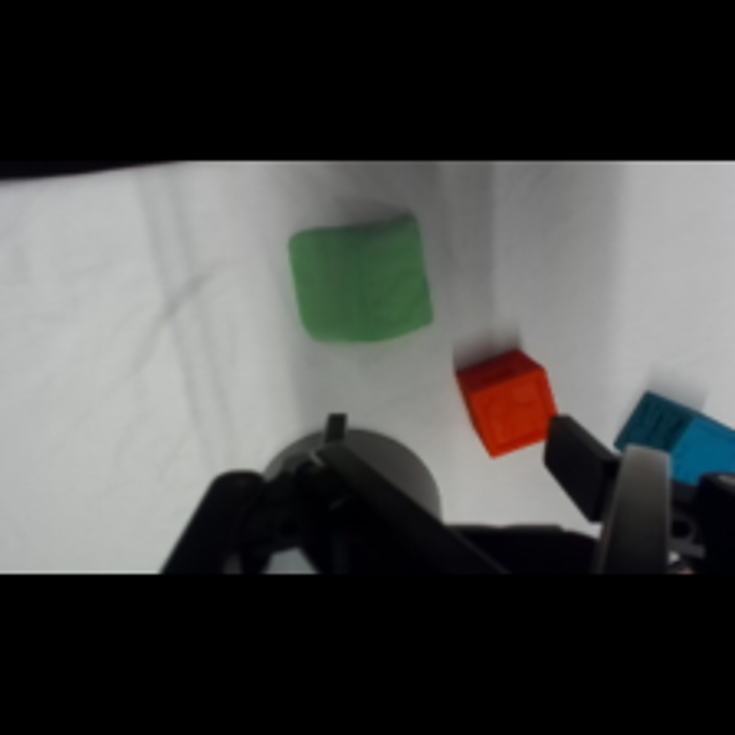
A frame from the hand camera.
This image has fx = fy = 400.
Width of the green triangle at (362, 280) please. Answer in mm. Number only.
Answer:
95
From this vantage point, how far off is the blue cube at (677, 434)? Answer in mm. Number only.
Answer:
297
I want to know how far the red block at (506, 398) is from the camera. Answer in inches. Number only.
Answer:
11.2
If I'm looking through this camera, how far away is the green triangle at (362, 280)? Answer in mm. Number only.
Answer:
281
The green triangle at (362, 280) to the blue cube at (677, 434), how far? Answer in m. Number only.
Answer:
0.261
